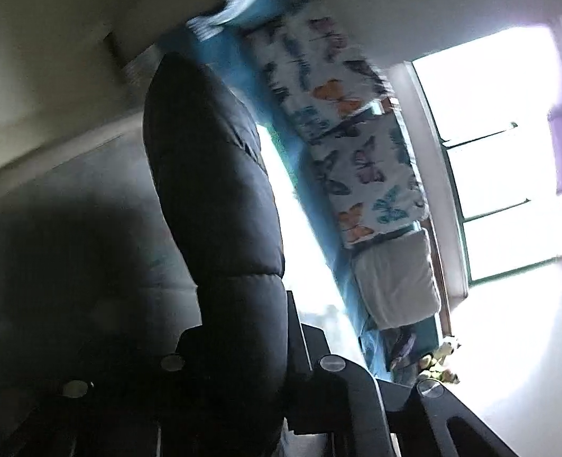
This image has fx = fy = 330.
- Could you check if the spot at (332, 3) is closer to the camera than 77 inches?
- Yep
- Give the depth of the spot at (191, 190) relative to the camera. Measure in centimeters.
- Roughly 8.8 centimeters from the viewpoint.
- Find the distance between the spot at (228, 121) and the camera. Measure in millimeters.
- Around 96 millimeters.
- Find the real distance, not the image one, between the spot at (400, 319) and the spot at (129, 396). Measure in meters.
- That's roughly 1.926 meters.
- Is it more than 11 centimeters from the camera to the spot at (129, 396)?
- Nope
